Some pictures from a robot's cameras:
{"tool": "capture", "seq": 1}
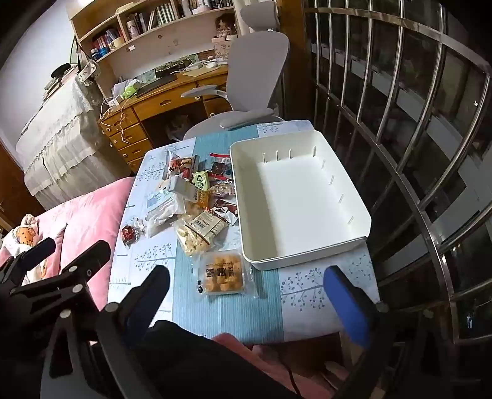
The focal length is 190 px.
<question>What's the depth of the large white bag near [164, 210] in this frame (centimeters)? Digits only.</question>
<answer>44.3</answer>
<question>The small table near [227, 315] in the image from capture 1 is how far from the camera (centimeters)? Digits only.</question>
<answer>32.6</answer>
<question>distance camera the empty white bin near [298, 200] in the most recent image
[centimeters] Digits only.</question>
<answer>45.6</answer>
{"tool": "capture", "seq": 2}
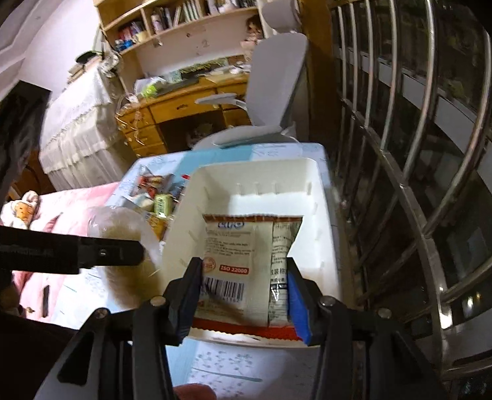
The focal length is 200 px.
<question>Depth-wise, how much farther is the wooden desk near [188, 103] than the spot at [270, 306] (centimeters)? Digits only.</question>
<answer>105.4</answer>
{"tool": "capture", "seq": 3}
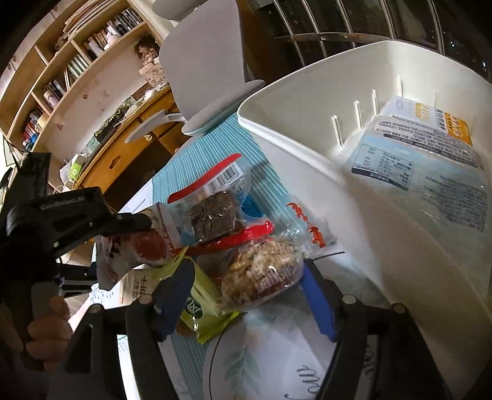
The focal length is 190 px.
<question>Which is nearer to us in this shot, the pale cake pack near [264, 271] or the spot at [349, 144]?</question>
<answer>pale cake pack near [264, 271]</answer>
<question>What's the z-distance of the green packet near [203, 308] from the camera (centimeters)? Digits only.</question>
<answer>11.9</answer>
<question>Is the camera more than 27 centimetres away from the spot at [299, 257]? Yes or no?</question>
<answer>No.</answer>
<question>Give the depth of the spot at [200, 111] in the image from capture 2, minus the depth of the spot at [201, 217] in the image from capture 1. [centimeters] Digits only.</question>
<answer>75.0</answer>
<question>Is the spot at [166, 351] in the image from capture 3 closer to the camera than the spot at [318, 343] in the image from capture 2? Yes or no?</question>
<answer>No.</answer>
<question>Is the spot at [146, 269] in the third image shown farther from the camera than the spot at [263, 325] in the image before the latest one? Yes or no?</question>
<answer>Yes.</answer>
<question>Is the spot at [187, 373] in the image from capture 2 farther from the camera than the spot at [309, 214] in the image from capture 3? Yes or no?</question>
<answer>Yes.</answer>
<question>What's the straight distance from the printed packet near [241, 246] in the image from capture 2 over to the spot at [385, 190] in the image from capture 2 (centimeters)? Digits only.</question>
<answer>44.9</answer>
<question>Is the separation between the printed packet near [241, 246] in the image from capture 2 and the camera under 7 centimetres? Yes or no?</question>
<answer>No.</answer>
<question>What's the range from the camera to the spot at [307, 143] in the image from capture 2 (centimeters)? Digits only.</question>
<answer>55.6</answer>
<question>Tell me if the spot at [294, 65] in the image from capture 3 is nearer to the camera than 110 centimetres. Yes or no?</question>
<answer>Yes.</answer>
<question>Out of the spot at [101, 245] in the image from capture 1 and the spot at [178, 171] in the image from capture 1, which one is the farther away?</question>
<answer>spot at [178, 171] in the image from capture 1</answer>
